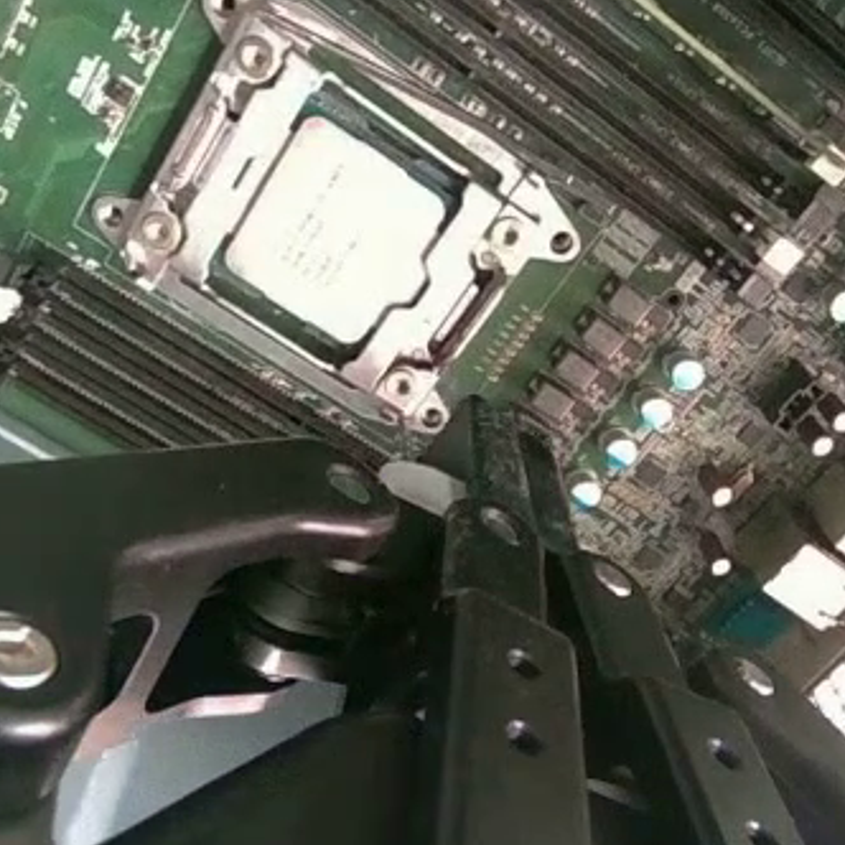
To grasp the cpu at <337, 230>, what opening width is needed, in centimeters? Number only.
4.4
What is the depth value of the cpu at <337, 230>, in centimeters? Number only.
24.2
